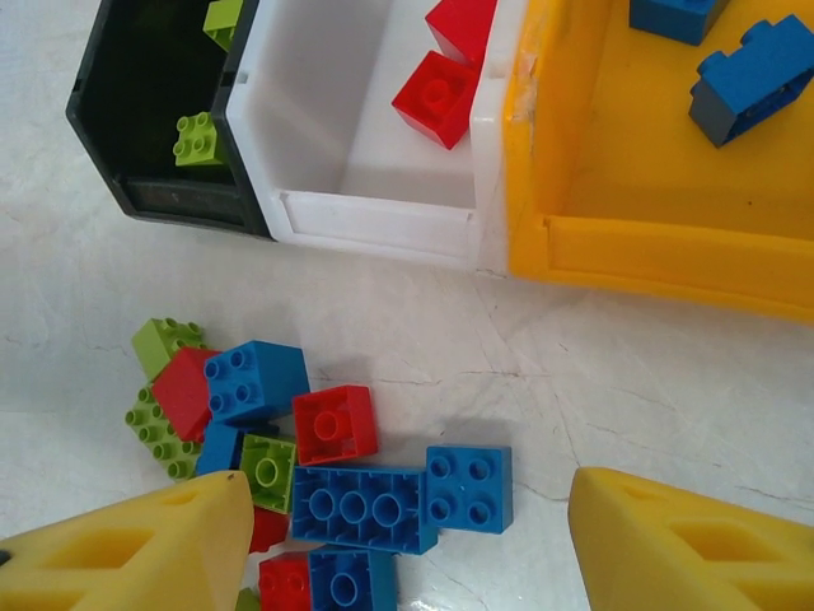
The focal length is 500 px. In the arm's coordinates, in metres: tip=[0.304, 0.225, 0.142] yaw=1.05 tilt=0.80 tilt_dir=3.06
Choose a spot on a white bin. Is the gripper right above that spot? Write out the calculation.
White bin: pixel (370, 217)
Going straight down, the gripper lands at: (533, 460)
Offset right in the picture ≈ -0.054 m
Offset up in the picture ≈ 0.103 m
Picture right, in the arm's axes = (cos(yaw), sin(yaw)) = (cos(1.05), sin(1.05)) = (0.498, 0.867)
Picture up, in the arm's axes = (-sin(yaw), cos(yaw)) = (-0.867, 0.498)
Move = offset right × picture right + offset up × picture up = -0.054 × (0.498, 0.867) + 0.103 × (-0.867, 0.498) = (-0.116, 0.004) m
New position = tip + move = (0.304, 0.225) + (-0.116, 0.004) = (0.188, 0.229) m
Length of the move = √((-0.116)² + 0.004²) = 0.116 m
Lined up (within 0.02 m)? 0.116 ≥ 0.02, so no
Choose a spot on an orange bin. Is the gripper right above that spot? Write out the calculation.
Orange bin: pixel (636, 243)
Going straight down, the gripper lands at: (533, 460)
Offset right in the picture ≈ 0.047 m
Offset up in the picture ≈ 0.073 m
Picture right, in the arm's axes = (cos(yaw), sin(yaw)) = (cos(1.05), sin(1.05)) = (0.498, 0.867)
Picture up, in the arm's axes = (-sin(yaw), cos(yaw)) = (-0.867, 0.498)
Move = offset right × picture right + offset up × picture up = 0.047 × (0.498, 0.867) + 0.073 × (-0.867, 0.498) = (-0.040, 0.077) m
New position = tip + move = (0.304, 0.225) + (-0.040, 0.077) = (0.264, 0.302) m
Length of the move = √((-0.040)² + 0.077²) = 0.087 m
Lined up (within 0.02 m)? 0.087 ≥ 0.02, so no
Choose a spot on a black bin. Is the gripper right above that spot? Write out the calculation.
Black bin: pixel (179, 205)
Going straight down, the gripper lands at: (533, 460)
Offset right in the picture ≈ -0.178 m
Offset up in the picture ≈ 0.136 m
Picture right, in the arm's axes = (cos(yaw), sin(yaw)) = (cos(1.05), sin(1.05)) = (0.498, 0.867)
Picture up, in the arm's axes = (-sin(yaw), cos(yaw)) = (-0.867, 0.498)
Move = offset right × picture right + offset up × picture up = -0.178 × (0.498, 0.867) + 0.136 × (-0.867, 0.498) = (-0.207, -0.087) m
New position = tip + move = (0.304, 0.225) + (-0.207, -0.087) = (0.097, 0.138) m
Length of the move = √((-0.207)² + (-0.087)²) = 0.225 m
Lined up (within 0.02 m)? 0.225 ≥ 0.02, so no
